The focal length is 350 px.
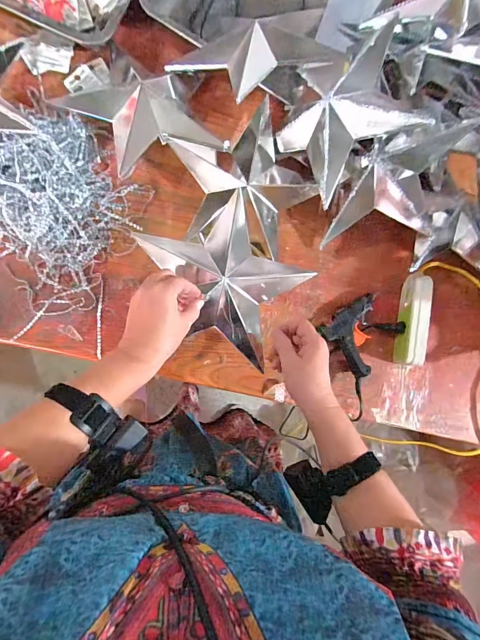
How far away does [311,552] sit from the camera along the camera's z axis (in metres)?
0.217

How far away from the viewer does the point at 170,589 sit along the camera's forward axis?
0.188 m

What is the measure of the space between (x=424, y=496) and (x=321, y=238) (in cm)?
101.4

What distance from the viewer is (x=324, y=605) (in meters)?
0.194

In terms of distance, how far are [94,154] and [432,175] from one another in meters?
0.529

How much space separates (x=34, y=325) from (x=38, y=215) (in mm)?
157

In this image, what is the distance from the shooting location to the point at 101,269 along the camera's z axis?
1.762 feet

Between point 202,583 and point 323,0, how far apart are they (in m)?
0.868

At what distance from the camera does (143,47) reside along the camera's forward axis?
0.600 meters

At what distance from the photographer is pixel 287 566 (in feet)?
0.705

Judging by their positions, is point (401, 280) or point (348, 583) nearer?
point (348, 583)

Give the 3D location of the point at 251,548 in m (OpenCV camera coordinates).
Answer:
(0.008, 0.154, 0.225)

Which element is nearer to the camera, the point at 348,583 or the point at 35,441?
the point at 348,583

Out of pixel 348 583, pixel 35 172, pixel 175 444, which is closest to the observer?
pixel 348 583

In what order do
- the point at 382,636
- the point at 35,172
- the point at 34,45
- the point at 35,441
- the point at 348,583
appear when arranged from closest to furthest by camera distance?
1. the point at 382,636
2. the point at 348,583
3. the point at 35,441
4. the point at 35,172
5. the point at 34,45

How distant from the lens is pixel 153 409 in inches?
46.48

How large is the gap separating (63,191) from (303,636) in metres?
0.567

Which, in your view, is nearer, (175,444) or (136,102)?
(175,444)

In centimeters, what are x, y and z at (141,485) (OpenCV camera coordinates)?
(-9.6, 16.3, 32.9)

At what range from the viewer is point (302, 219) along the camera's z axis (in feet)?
1.970

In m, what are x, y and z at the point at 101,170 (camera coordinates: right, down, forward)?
(-0.215, -0.228, 0.558)

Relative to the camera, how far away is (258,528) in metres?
0.238

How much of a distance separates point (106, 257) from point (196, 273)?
15.1cm
